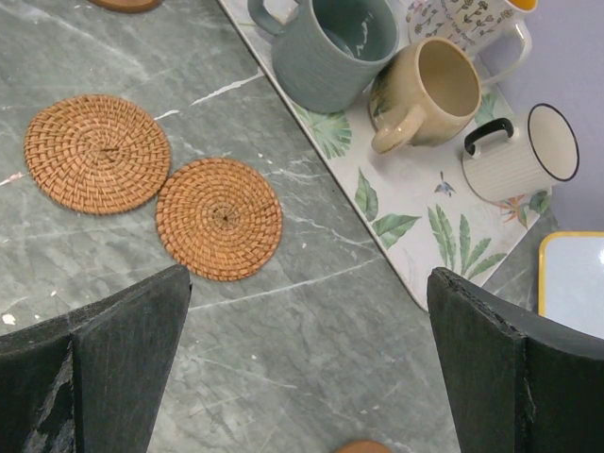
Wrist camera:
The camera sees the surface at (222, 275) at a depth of thirty-four centimetres.
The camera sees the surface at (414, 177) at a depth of forty-five centimetres.
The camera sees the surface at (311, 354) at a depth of thirty-six centimetres.
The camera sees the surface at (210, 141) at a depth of thirty-seven centimetres.
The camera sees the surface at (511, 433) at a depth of eight centimetres.
